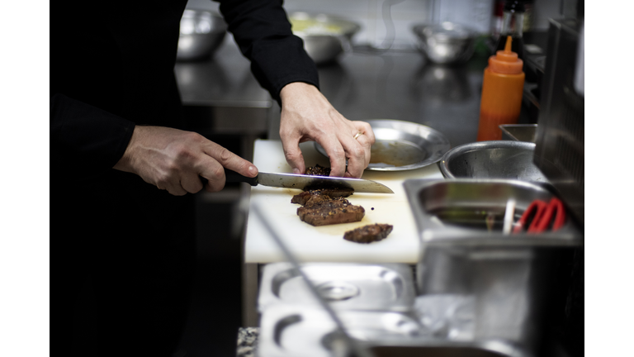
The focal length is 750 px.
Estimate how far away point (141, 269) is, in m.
1.30
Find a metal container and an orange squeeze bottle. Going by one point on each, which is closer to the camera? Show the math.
Metal container: at (487, 254), depth ≈ 73.0 cm
Orange squeeze bottle: at (500, 93), depth ≈ 117.1 cm
Comparison: 73.0 < 117.1
Answer: metal container
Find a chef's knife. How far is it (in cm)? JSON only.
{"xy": [307, 182], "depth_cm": 107.1}
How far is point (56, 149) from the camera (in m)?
1.01
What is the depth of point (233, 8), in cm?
131.3
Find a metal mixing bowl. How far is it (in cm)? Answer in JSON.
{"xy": [492, 161], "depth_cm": 106.1}
